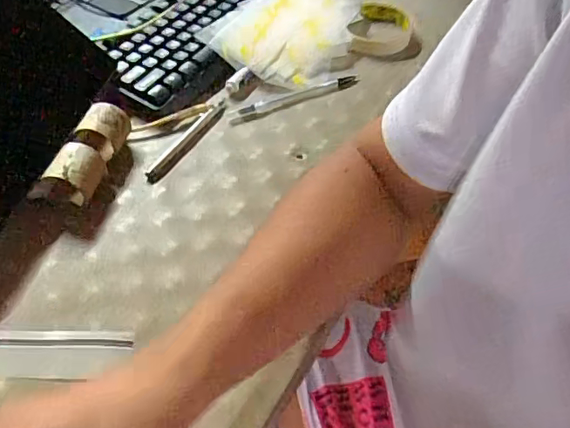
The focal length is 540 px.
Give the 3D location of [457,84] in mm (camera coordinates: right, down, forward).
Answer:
(94, -72, 304)

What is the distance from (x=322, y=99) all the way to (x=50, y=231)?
307mm

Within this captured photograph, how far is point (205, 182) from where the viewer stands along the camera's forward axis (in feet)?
1.62

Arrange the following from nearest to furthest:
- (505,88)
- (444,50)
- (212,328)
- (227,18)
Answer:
1. (212,328)
2. (505,88)
3. (444,50)
4. (227,18)

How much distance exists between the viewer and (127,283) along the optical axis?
0.42m

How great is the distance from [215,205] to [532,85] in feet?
0.94

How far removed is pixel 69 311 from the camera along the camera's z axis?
0.40 metres

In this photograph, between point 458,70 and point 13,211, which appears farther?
point 13,211

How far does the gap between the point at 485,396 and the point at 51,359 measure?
11.16 inches

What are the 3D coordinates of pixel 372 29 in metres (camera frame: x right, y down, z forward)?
(0.106, -0.227, 0.665)

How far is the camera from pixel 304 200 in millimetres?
352

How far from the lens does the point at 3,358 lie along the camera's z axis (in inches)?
14.40

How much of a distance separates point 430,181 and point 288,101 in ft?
0.88

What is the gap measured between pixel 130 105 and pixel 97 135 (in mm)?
76

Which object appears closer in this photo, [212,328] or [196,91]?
[212,328]

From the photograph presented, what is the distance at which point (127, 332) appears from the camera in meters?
0.39

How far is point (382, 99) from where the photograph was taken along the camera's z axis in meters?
0.59

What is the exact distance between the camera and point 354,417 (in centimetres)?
56.1

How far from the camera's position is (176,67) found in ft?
1.86

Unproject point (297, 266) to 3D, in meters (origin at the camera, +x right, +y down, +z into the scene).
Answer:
(0.007, 0.030, 0.317)

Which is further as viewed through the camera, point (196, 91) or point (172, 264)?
point (196, 91)

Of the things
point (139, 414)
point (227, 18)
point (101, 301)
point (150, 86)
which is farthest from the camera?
point (227, 18)
